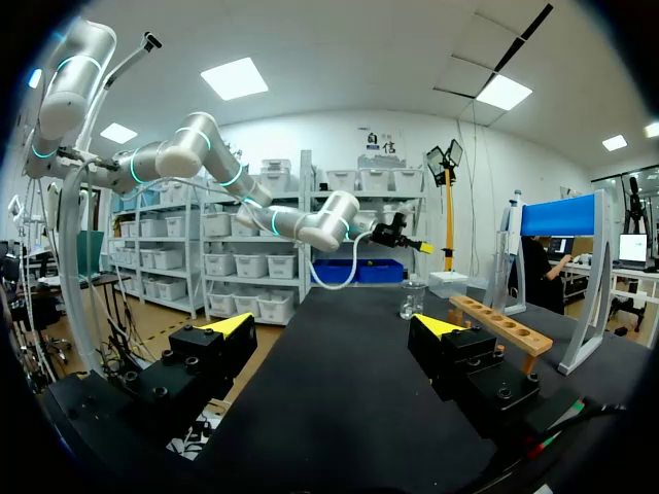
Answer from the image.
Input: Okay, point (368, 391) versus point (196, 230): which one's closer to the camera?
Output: Point (368, 391).
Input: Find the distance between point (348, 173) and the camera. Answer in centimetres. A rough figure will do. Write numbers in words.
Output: Two hundred six centimetres.
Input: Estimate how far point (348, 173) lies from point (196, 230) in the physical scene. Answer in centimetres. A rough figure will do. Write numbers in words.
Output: One hundred ninety-four centimetres.
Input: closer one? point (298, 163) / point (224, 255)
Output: Point (224, 255).
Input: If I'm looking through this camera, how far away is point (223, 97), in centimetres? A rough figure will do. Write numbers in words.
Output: One hundred ninety-two centimetres.
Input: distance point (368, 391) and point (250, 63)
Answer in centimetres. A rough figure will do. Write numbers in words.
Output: Two hundred forty-one centimetres.
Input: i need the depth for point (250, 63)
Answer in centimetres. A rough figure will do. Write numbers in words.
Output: One hundred forty-six centimetres.
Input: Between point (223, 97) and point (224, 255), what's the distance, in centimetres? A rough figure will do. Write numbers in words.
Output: One hundred eighty-seven centimetres.
